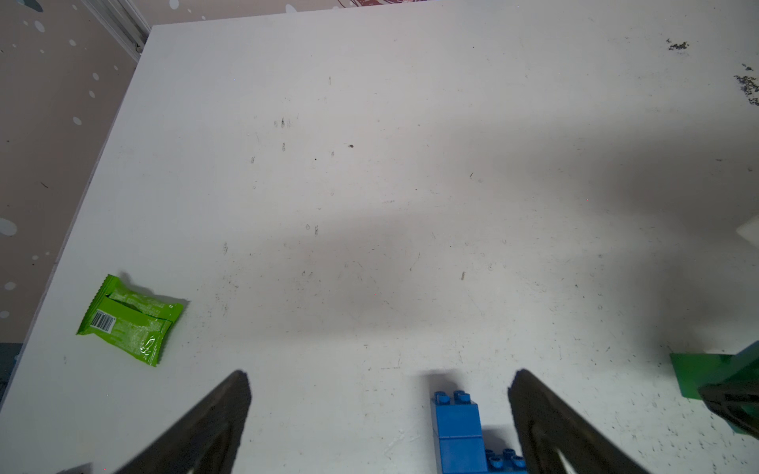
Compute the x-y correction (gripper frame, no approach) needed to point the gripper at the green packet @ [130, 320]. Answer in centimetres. left by 23.0 centimetres, down by 9.3 centimetres
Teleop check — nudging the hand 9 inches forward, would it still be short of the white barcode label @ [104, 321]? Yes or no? no
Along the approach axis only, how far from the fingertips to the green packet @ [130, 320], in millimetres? roughly 124 millimetres
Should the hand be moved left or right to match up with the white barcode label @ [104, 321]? left
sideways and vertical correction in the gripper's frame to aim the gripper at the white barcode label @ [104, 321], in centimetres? left by 25.5 centimetres, down by 9.4 centimetres
